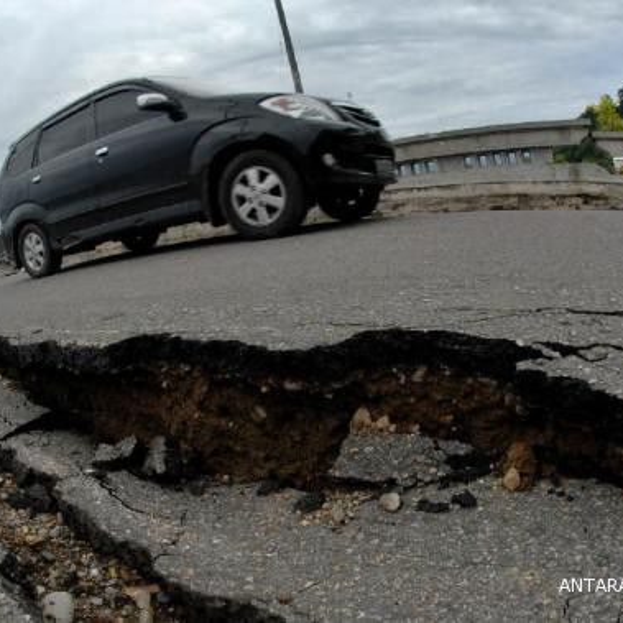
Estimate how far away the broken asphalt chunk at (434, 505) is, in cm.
247.7
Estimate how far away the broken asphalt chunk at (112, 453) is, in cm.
322.1
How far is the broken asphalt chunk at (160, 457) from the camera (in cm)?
310.0
